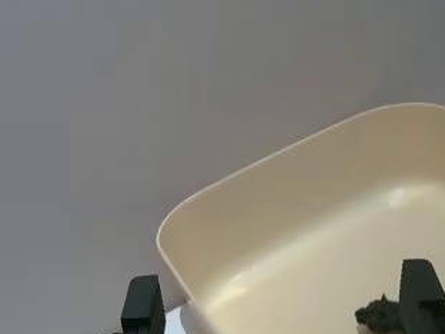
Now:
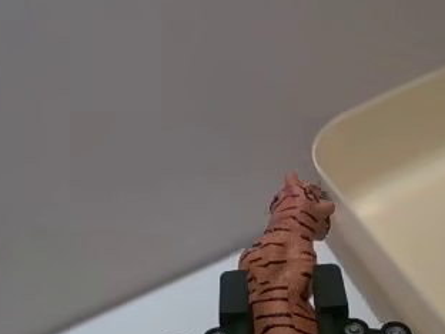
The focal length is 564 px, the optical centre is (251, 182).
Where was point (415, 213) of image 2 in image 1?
[276, 291]
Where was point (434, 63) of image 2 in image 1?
[280, 136]
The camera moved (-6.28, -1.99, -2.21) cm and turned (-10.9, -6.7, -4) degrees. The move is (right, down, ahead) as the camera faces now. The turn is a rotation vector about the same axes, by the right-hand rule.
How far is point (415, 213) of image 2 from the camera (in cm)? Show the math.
In image 1: (276, 291)
Lens distortion: small
Corrected for the turn = (276, 291) rotated by (10.9, 6.7, 4) degrees = (338, 187)
Disparity in x = 338 - 415 = -77 px
Pixels from centre = 338 - 251 = 87 px
Depth = (focal length * move right - pixels from centre * move ahead) / disparity = (564 * (-6.28) - 87 * (-2.21)) / (-77) = (-3541.92 - (-192.27)) / (-77) = -3349.65 / (-77) = 43.5 cm
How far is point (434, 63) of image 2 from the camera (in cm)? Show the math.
In image 1: (280, 136)
Lens distortion: small
Corrected for the turn = (280, 136) rotated by (10.9, 6.7, 4) degrees = (356, 28)
Disparity in x = 356 - 434 = -78 px
Pixels from centre = 356 - 251 = 105 px
Depth = (focal length * move right - pixels from centre * move ahead) / disparity = (564 * (-6.28) - 105 * (-2.21)) / (-78) = (-3541.92 - (-232.05)) / (-78) = -3309.87 / (-78) = 42.4 cm
